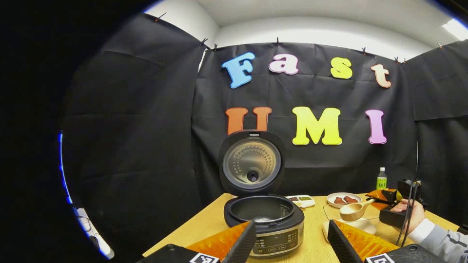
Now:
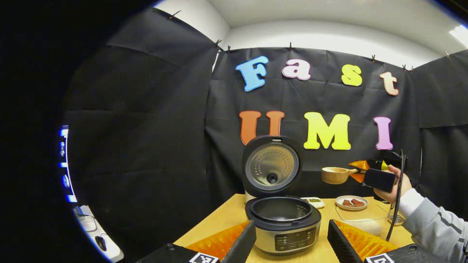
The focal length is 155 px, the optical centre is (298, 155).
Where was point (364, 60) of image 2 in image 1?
[354, 53]
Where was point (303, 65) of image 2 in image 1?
[291, 60]
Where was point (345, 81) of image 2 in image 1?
[335, 74]
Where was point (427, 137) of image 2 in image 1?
[423, 130]
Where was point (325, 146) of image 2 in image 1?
[315, 141]
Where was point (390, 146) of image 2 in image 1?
[383, 140]
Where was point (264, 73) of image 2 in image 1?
[250, 69]
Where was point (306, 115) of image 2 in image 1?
[294, 110]
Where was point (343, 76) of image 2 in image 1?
[332, 69]
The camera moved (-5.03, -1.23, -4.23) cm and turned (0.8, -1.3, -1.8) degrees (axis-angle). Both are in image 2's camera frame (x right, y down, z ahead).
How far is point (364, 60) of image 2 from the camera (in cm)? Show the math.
Same point in image 1: (354, 53)
Lens distortion: too large to triangulate
Estimated depth ≈ 104.6 cm
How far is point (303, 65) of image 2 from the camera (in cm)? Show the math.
Same point in image 1: (291, 60)
Lens distortion: too large to triangulate
Estimated depth ≈ 101.4 cm
